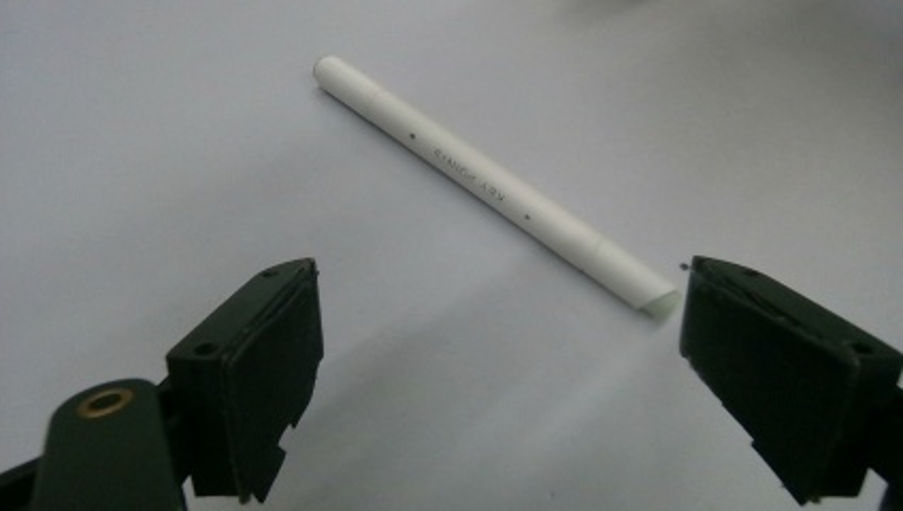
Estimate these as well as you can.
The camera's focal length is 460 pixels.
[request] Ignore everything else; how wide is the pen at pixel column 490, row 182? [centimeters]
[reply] 1.2 cm
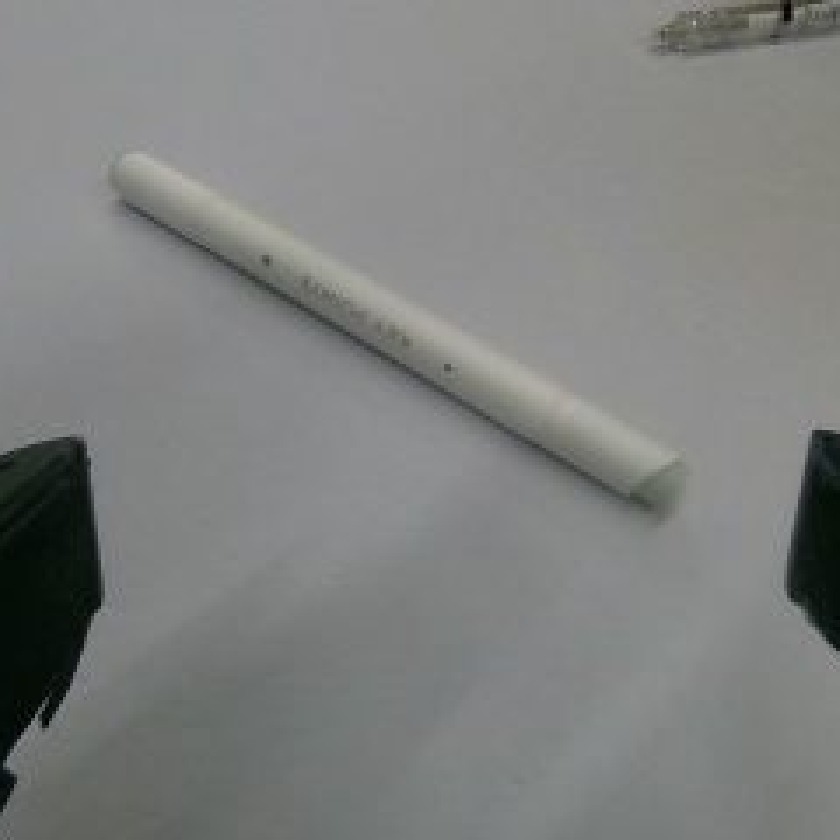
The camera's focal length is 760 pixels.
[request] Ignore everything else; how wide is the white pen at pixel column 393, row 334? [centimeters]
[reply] 1.2 cm
